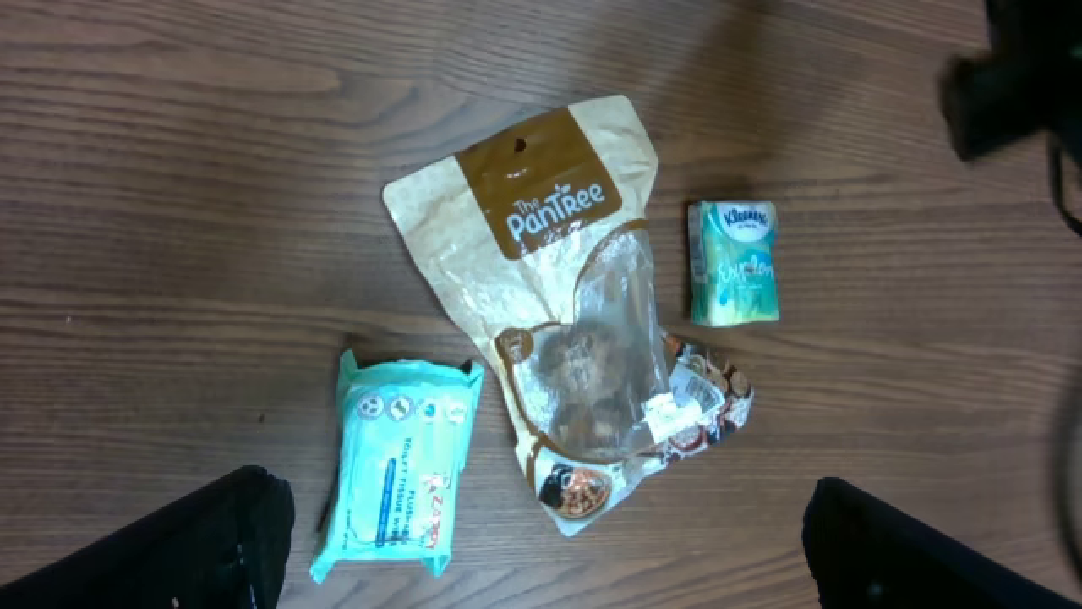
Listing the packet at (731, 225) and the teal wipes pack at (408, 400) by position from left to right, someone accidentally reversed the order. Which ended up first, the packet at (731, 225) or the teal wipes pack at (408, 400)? The packet
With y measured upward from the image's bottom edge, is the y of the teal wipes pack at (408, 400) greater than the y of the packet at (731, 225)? No
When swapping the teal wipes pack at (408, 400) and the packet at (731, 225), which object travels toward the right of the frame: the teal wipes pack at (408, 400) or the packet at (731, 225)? The teal wipes pack
